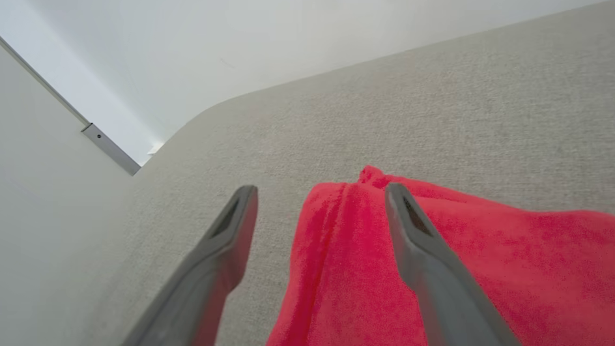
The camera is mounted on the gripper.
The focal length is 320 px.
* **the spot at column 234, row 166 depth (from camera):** 14.7in
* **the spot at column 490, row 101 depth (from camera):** 8.6in
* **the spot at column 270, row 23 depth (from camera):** 25.6in
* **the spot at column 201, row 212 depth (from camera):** 13.4in
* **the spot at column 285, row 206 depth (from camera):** 10.2in
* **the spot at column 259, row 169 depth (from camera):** 13.0in
